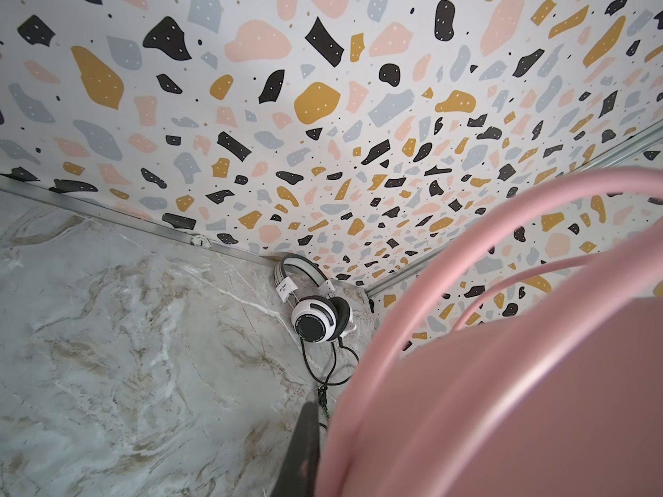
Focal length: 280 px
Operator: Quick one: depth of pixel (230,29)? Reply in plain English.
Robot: I'd estimate 31.6 centimeters.
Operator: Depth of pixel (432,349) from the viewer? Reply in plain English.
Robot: 8.4 centimeters.
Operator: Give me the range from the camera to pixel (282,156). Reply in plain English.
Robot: Roughly 46.9 centimeters.
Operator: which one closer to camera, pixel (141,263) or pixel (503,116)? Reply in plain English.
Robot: That's pixel (141,263).
